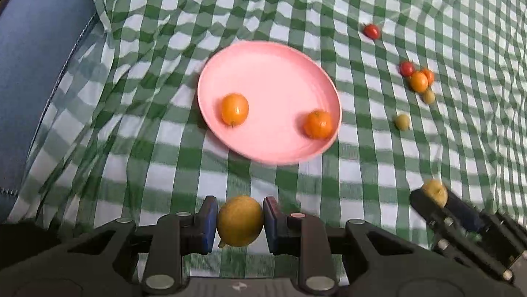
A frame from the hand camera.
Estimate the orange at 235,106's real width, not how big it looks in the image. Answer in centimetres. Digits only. 3.4
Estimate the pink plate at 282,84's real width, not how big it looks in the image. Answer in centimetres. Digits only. 19.8
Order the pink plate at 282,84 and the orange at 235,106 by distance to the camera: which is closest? orange
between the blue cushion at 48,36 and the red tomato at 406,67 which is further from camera red tomato
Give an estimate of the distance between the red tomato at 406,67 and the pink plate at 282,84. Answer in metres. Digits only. 0.275
